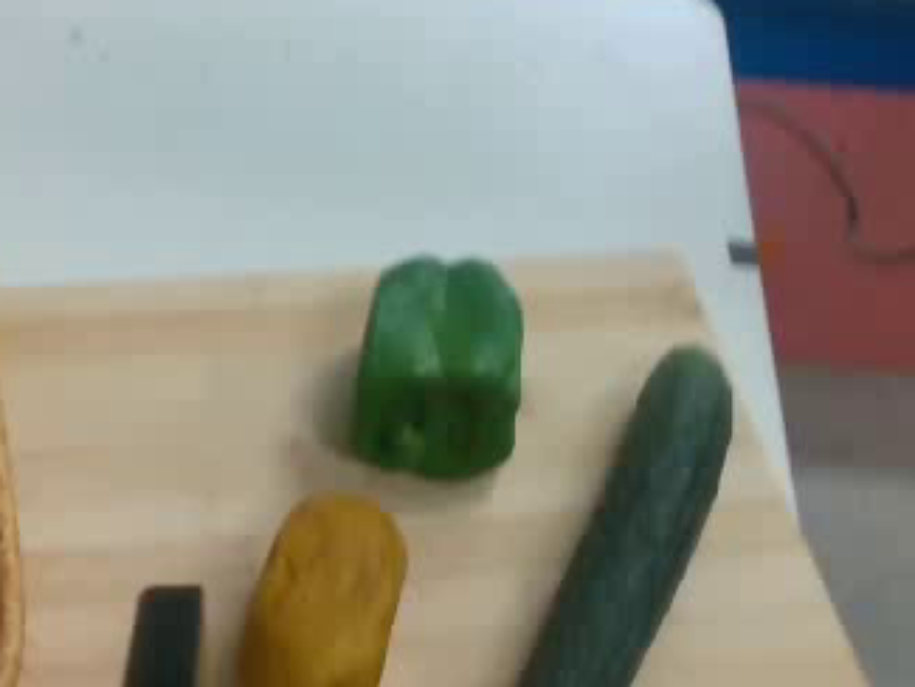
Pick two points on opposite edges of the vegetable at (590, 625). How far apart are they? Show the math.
Real size ≈ 3.3 cm
Edge pixels: (553, 608), (642, 650)
Size in pixels = √((642 - 553)² + (650 - 608)²) = 98 px
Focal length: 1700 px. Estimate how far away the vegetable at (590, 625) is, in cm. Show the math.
Depth = focal length × real size / size in pixels = 1700 × 3.3 / 98 = 57.2 cm
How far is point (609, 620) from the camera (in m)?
0.590
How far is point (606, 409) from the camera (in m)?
0.695
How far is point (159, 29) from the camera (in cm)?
85.6
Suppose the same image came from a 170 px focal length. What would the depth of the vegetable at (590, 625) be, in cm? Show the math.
Depth = focal length × real size / size in pixels = 170 × 3.3 / 98 = 5.7 cm
